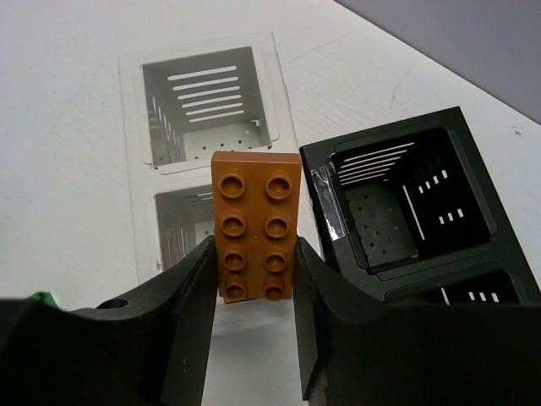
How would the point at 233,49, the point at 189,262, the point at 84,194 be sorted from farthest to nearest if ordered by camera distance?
1. the point at 84,194
2. the point at 233,49
3. the point at 189,262

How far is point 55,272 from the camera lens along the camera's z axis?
0.319 metres

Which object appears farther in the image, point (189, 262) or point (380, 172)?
point (380, 172)

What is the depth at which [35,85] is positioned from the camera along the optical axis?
366 mm

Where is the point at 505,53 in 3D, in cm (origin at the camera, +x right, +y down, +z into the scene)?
(22.3, -14.6, 31.0)

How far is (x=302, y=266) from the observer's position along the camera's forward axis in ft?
0.354

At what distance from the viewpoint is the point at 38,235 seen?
0.327 metres

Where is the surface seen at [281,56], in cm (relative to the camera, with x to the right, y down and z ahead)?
(1.2, -17.0, 36.9)

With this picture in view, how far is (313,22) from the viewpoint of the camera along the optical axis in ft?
1.242

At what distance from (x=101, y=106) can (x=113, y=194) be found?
103mm

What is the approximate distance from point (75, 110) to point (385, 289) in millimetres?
360

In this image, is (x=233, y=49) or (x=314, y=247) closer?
(x=314, y=247)

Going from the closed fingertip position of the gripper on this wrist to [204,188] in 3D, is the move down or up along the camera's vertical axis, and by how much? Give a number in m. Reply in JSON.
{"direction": "up", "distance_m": 0.029}

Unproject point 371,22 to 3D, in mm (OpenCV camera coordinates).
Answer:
(116, -213, 377)

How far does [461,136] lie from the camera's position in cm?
20.5

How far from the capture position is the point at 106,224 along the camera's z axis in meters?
0.329

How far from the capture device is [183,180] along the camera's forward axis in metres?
0.201

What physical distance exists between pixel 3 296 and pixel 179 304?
336 millimetres

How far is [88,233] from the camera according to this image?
0.327 metres

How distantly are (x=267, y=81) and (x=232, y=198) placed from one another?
12.6 centimetres

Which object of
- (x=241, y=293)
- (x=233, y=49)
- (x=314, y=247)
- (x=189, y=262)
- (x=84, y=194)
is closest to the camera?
(x=189, y=262)

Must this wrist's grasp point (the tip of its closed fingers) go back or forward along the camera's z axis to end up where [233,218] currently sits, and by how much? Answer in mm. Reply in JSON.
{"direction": "back", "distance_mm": 26}

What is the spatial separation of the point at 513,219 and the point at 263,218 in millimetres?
316

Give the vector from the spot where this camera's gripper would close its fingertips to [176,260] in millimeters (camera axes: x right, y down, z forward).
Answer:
(-54, 17, 62)

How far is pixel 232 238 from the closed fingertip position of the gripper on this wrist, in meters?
0.024

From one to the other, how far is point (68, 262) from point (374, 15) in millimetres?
417

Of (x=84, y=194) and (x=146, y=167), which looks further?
(x=84, y=194)
